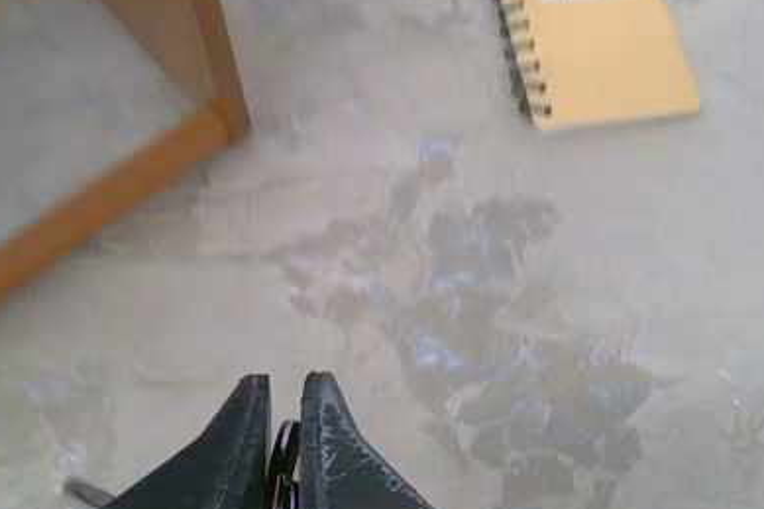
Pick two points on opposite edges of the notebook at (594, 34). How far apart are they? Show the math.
True span ≈ 8.5 cm
Edges: (506, 54), (669, 18)
Span in pixels = √((669 − 506)² + (54 − 18)²) = 167 px
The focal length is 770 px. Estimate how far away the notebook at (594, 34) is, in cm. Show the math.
Distance = focal length × true span ÷ span in pixels = 770 × 8.5 ÷ 167 = 39.2 cm
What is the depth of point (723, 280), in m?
0.33
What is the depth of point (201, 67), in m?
0.31
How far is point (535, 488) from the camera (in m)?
0.30
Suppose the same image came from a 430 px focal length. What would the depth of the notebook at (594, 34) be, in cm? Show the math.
Distance = focal length × true span ÷ span in pixels = 430 × 8.5 ÷ 167 = 21.9 cm
